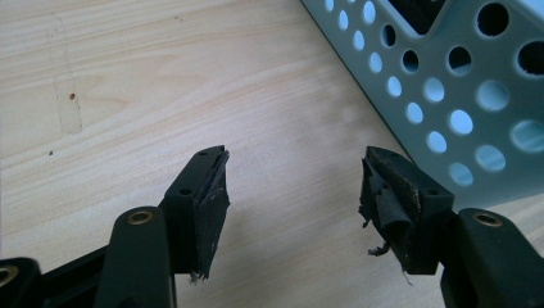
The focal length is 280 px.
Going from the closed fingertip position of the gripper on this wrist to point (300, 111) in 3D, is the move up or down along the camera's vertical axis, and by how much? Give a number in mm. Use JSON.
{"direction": "up", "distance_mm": 30}

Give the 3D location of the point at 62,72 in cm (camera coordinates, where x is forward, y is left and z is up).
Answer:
(14.9, 11.3, 4.4)

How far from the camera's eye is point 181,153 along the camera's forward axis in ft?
0.433

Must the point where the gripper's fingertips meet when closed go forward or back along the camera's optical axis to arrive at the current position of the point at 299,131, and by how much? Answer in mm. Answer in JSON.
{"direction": "forward", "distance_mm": 26}

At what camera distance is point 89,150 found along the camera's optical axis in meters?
0.130

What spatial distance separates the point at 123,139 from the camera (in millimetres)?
134

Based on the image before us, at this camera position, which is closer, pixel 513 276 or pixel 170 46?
pixel 513 276

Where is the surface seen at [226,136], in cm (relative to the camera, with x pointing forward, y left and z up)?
(13.7, 2.2, 0.9)

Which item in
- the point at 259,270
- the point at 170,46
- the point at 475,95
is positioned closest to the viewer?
the point at 475,95

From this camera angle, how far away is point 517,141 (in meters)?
0.081

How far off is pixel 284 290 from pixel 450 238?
6.6cm

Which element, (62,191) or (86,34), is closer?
(62,191)

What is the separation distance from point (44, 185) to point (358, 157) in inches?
5.67

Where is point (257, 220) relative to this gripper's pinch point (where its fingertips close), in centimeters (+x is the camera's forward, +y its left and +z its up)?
(0.7, 1.6, -2.1)

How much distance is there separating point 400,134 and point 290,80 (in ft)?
0.208

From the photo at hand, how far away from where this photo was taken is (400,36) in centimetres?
10.7

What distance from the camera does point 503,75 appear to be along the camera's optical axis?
76 millimetres

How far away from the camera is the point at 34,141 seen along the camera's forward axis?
0.131 metres

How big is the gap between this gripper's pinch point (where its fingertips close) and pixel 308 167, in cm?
2.0

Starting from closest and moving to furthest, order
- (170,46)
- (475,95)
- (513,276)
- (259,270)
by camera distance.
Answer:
1. (513,276)
2. (475,95)
3. (259,270)
4. (170,46)

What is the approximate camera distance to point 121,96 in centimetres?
14.4

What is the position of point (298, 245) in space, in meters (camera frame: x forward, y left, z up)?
(0.117, -0.011, -0.038)

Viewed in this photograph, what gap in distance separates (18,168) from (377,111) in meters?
0.175

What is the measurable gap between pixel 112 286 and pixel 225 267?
2.69 inches

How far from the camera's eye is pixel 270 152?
0.134m

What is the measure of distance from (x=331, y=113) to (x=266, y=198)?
0.057m

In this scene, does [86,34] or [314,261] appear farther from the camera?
[86,34]
